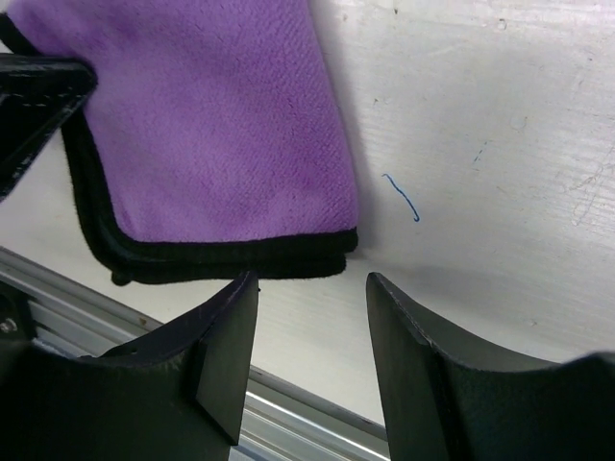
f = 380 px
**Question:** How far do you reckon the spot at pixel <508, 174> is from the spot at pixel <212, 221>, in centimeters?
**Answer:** approximately 12.6 cm

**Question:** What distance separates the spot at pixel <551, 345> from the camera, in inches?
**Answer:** approximately 6.0 in

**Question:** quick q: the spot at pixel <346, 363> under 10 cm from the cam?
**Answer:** no

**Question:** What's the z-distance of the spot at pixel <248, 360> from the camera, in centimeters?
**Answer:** approximately 13.1 cm

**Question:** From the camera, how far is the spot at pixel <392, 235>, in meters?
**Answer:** approximately 0.163 m

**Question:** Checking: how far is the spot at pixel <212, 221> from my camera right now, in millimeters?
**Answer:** approximately 178 mm

